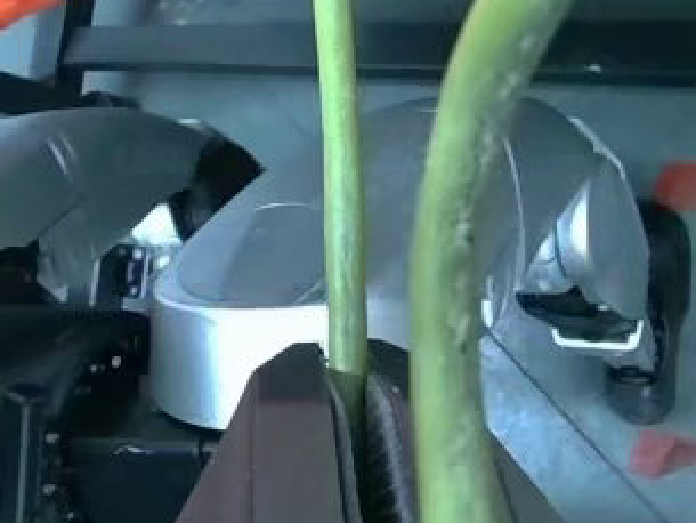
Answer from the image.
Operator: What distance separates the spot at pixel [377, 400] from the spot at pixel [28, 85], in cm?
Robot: About 97.5 cm apart.
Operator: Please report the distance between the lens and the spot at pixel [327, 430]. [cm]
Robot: I'd estimate 8.0 cm.
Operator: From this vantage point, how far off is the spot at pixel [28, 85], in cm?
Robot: About 97.1 cm from the camera.
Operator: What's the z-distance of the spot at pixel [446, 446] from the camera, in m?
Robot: About 0.064 m.
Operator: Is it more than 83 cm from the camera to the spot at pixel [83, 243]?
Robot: Nope
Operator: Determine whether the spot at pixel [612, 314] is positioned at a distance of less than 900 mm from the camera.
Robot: Yep
